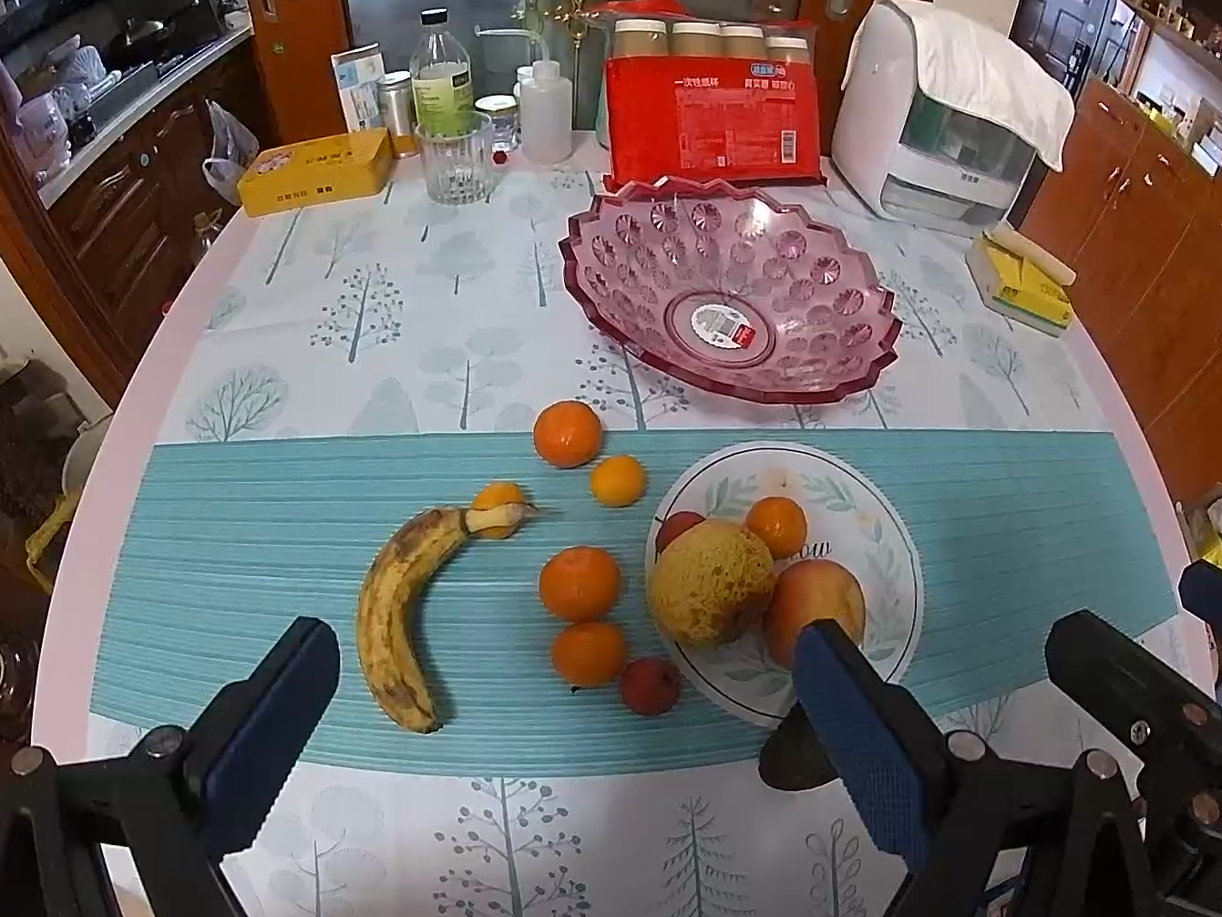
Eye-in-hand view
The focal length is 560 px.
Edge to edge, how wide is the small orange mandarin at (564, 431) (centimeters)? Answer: 4.4 centimeters
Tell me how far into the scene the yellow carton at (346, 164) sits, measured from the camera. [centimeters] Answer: 53.8 centimeters
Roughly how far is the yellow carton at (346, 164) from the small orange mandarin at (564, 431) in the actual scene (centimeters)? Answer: 44.4 centimeters
